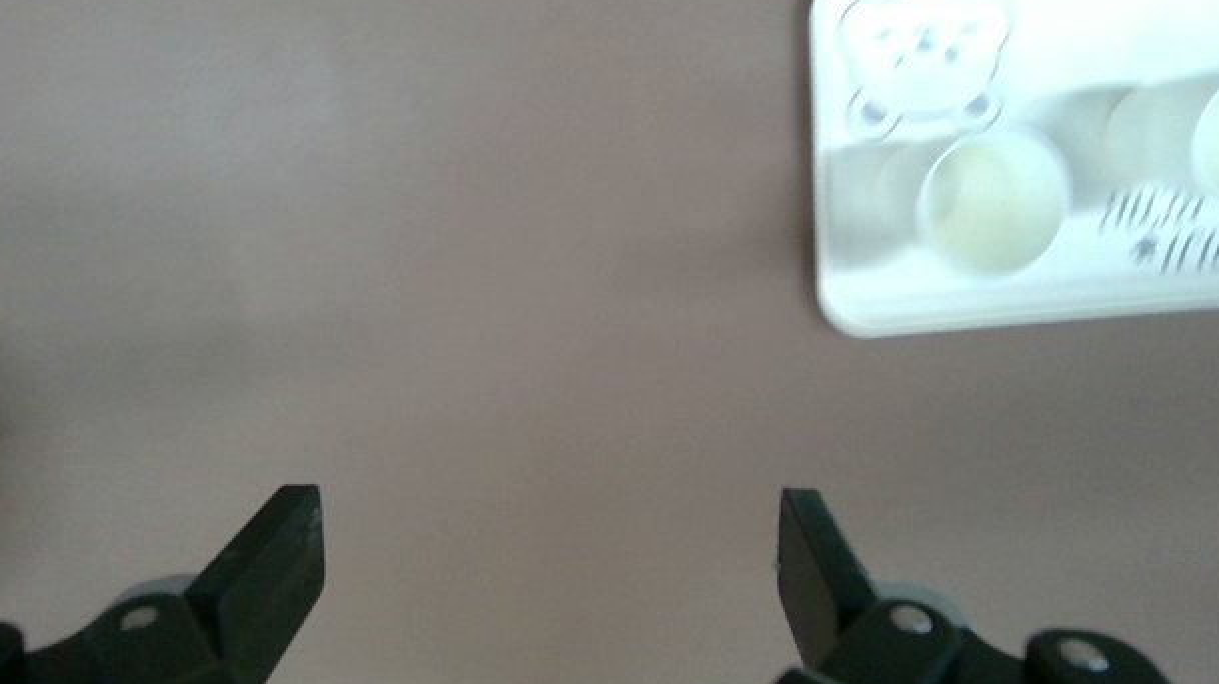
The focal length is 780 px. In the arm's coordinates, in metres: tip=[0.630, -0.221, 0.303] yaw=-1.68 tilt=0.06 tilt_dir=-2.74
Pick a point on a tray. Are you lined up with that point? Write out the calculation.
Tray: pixel (1013, 83)
Where the gripper would land: (566, 268)
Offset right in the image ≈ 0.267 m
Offset up in the image ≈ 0.107 m
Image right, in the arm's axes = (cos(yaw), sin(yaw)) = (cos(-1.68), sin(-1.68)) = (-0.109, -0.994)
Image up, in the arm's axes = (-sin(yaw), cos(yaw)) = (0.994, -0.109)
Move = offset right × image right + offset up × image up = 0.267 × (-0.109, -0.994) + 0.107 × (0.994, -0.109) = (0.077, -0.277) m
New position = tip + move = (0.630, -0.221) + (0.077, -0.277) = (0.707, -0.498) m
Length of the move = √(0.077² + (-0.277)²) = 0.288 m
Lined up (within 0.02 m)? 0.288 ≥ 0.02, so no
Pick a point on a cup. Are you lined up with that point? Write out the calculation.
Cup: pixel (1167, 133)
Where the gripper would land: (566, 268)
Offset right in the image ≈ 0.316 m
Offset up in the image ≈ 0.077 m
Image right, in the arm's axes = (cos(yaw), sin(yaw)) = (cos(-1.68), sin(-1.68)) = (-0.109, -0.994)
Image up, in the arm's axes = (-sin(yaw), cos(yaw)) = (0.994, -0.109)
Move = offset right × image right + offset up × image up = 0.316 × (-0.109, -0.994) + 0.077 × (0.994, -0.109) = (0.042, -0.322) m
New position = tip + move = (0.630, -0.221) + (0.042, -0.322) = (0.672, -0.543) m
Length of the move = √(0.042² + (-0.322)²) = 0.325 m
Lined up (within 0.02 m)? 0.325 ≥ 0.02, so no
